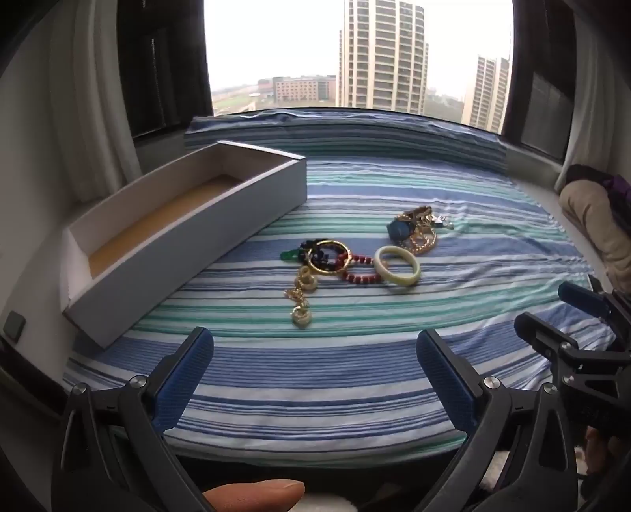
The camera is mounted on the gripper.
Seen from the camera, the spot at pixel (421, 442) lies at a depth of 182 mm.
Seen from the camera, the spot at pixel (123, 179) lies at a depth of 661 mm.
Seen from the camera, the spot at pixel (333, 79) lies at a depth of 701 mm.
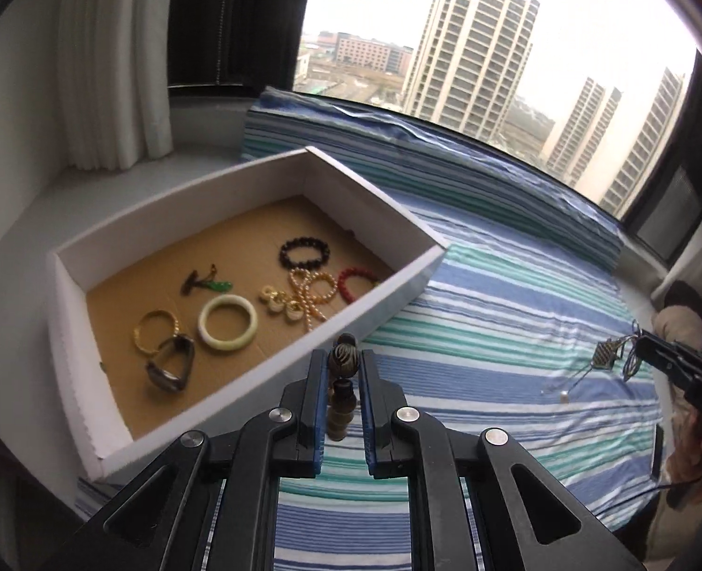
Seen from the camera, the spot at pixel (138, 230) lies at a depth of 327 mm.
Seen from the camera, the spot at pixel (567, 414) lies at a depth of 351 mm.
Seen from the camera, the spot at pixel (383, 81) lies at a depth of 609 mm.
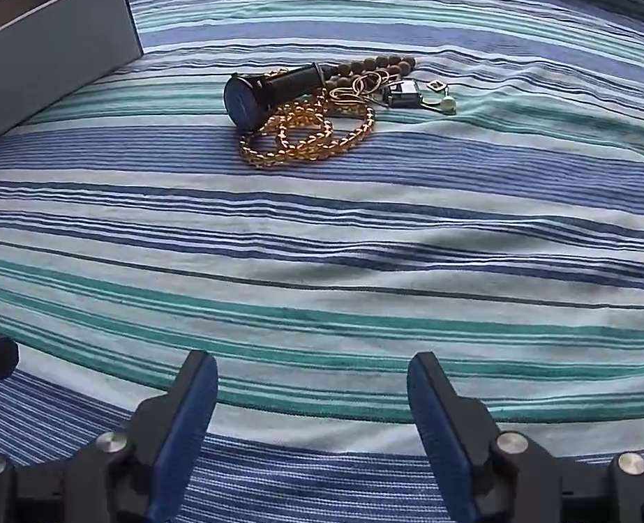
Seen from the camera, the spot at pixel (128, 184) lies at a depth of 255 mm.
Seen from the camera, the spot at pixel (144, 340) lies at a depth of 186 mm.
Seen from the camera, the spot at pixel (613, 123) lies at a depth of 266 mm.
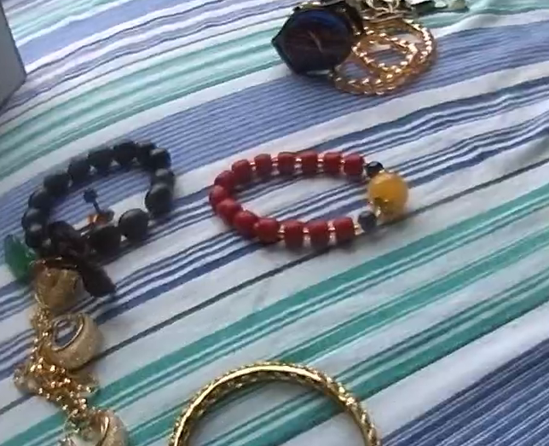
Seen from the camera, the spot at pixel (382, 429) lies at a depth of 151 mm.
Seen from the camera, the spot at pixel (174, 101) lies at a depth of 288 mm.
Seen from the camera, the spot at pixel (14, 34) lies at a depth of 411 mm.
